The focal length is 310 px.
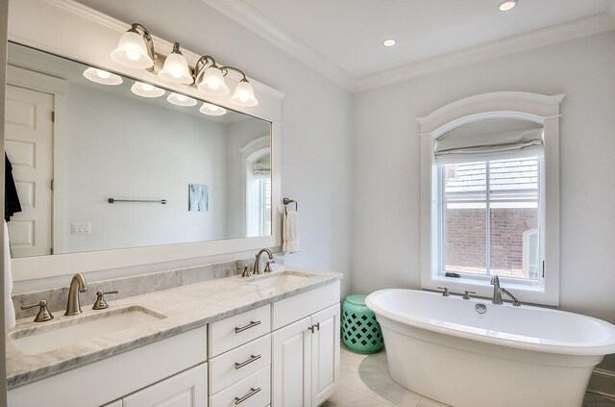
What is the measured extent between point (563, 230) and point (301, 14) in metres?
2.65

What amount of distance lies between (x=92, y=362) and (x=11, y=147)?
95 centimetres

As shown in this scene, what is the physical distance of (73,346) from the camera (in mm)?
994

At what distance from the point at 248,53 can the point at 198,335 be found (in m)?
1.96

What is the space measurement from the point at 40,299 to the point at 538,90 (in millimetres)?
3575

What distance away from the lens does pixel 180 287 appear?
1798 mm

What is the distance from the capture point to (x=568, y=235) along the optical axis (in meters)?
2.48

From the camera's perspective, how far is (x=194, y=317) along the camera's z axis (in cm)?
128

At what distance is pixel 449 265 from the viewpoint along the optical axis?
317cm

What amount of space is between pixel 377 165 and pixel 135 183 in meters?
2.44

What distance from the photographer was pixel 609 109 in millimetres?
2346

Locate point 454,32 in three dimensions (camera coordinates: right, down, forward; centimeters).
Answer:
(120, -140, 255)

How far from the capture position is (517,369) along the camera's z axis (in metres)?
1.99

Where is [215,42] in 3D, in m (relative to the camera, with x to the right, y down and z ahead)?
(-0.61, -1.07, 2.09)

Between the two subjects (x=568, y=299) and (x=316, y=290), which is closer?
(x=316, y=290)

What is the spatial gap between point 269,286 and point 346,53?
2.20 metres

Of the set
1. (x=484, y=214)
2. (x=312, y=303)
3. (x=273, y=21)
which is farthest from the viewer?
(x=484, y=214)

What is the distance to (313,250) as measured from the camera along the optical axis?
2.95m

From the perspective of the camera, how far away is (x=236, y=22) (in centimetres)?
222

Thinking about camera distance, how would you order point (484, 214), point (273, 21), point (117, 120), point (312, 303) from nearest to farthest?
point (117, 120) < point (312, 303) < point (273, 21) < point (484, 214)

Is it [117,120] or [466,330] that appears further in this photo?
[466,330]

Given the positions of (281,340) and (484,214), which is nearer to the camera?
(281,340)

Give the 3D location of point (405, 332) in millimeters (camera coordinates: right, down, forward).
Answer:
(749, 979, 2369)
